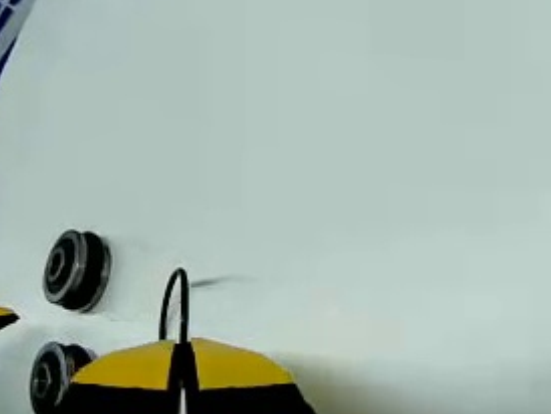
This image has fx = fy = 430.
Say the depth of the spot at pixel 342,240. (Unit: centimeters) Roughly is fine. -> About 13 centimeters
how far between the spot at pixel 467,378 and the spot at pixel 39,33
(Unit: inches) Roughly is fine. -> About 31 inches
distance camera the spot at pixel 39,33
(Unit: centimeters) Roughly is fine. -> About 63 centimeters
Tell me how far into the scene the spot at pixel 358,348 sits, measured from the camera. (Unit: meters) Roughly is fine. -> About 0.12 meters
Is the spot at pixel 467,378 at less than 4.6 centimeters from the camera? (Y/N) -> N
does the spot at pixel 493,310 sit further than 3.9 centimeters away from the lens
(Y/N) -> Y
